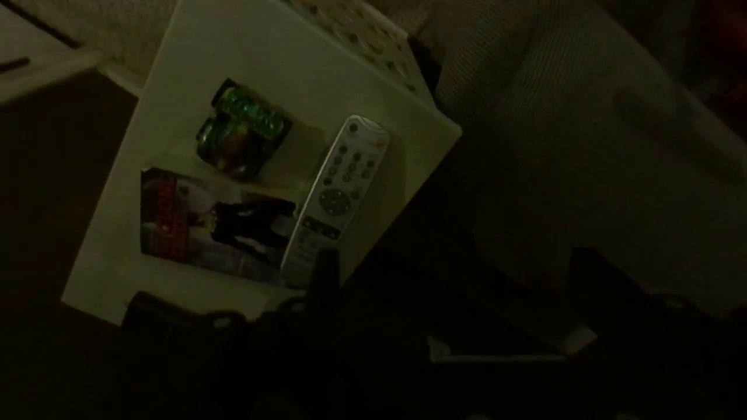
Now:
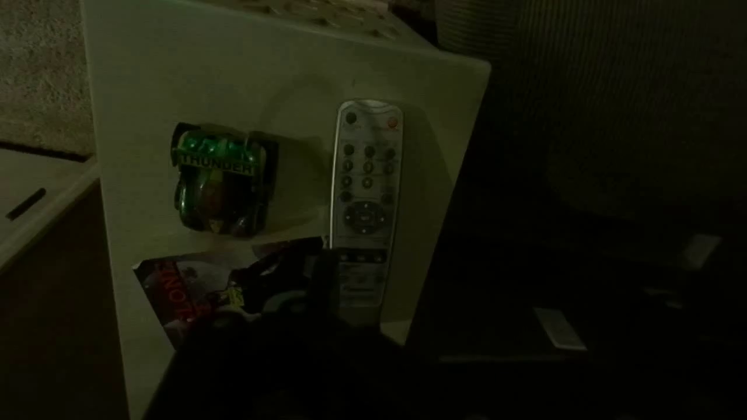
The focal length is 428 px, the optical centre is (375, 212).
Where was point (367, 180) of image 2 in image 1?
[347, 176]
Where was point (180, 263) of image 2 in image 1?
[179, 180]
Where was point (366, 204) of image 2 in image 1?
[340, 192]
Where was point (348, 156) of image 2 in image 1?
[340, 153]
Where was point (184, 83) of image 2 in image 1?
[243, 52]
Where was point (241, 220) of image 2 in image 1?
[242, 168]
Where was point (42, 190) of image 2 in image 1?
[26, 59]
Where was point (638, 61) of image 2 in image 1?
[564, 169]
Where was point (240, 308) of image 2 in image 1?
[209, 233]
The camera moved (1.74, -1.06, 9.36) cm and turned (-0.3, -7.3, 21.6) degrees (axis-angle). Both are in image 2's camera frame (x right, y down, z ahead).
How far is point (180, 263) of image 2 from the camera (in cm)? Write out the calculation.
Match in image 1: (179, 180)
Lens distortion: small
With the camera's turn undone = (179, 180) rotated by (0.3, 7.3, -21.6) degrees = (242, 240)
Shift in x = 242 − 180 = 62 px
Pixels from centre = 242 − 375 = -133 px
Depth = (focal length × move right − pixels from centre × move ahead) / shift = (428 × 1.74 − (-133) × 9.36) / 62 = (744.72 − (-1244.88)) / 62 = 1989.6 / 62 = 32.1 cm
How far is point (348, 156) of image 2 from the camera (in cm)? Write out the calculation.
Match in image 1: (340, 153)
Lens distortion: small
With the camera's turn undone = (340, 153) rotated by (0.3, 7.3, -21.6) degrees = (374, 158)
Shift in x = 374 − 348 = 26 px
Pixels from centre = 374 − 375 = -1 px
Depth = (focal length × move right − pixels from centre × move ahead) / shift = (428 × 1.74 − (-1) × 9.36) / 26 = (744.72 − (-9.36)) / 26 = 754.08 / 26 = 29.0 cm
